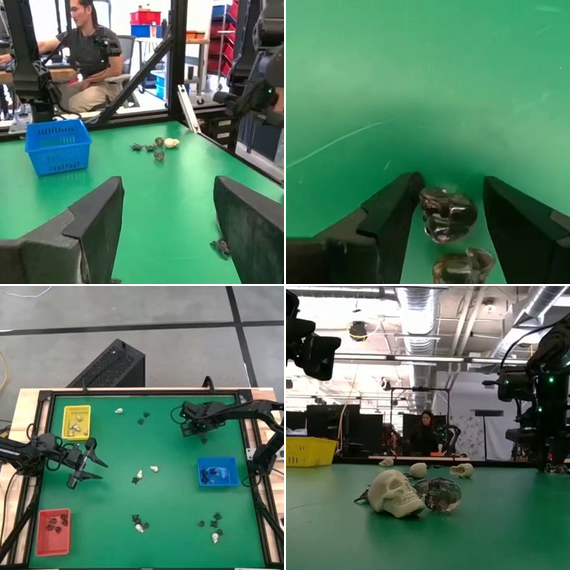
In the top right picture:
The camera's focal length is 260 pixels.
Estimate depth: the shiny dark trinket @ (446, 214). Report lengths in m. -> About 0.093 m.
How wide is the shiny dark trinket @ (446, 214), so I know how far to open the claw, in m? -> Around 0.020 m across.
